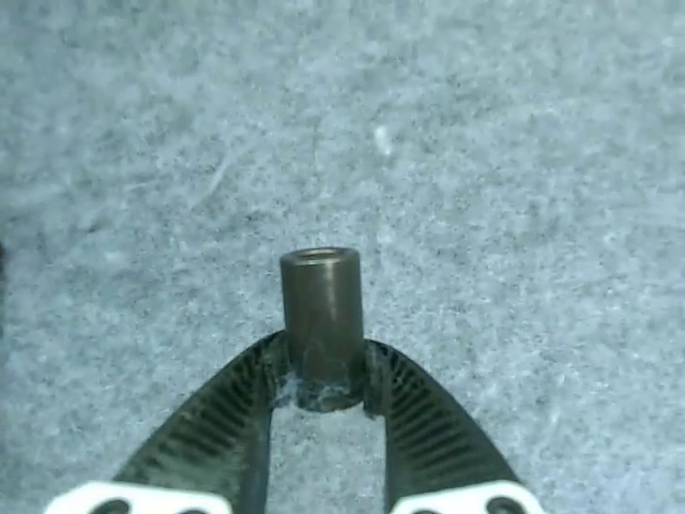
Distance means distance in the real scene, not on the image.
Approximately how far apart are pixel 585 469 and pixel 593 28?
14.0cm

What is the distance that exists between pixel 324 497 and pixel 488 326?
0.080 meters

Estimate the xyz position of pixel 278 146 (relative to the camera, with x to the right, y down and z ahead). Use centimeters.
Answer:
(-2.5, -3.6, 15.6)

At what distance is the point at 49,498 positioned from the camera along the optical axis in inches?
6.60

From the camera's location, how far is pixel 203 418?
0.090m

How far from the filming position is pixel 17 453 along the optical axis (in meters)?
0.167

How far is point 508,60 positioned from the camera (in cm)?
15.0

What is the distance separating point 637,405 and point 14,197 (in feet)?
0.709

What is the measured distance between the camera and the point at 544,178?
6.01 inches

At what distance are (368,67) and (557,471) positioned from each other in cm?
14.4

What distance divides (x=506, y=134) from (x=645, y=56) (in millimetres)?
48

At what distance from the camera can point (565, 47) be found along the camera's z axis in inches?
5.88

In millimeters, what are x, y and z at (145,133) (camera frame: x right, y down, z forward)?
(-68, -40, 158)

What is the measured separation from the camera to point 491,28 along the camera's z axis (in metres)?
0.150

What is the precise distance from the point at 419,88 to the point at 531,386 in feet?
0.336

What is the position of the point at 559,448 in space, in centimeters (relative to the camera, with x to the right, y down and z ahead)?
(6.7, 6.2, 15.8)

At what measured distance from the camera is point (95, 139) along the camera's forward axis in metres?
0.159

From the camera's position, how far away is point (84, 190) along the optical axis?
16.0 centimetres
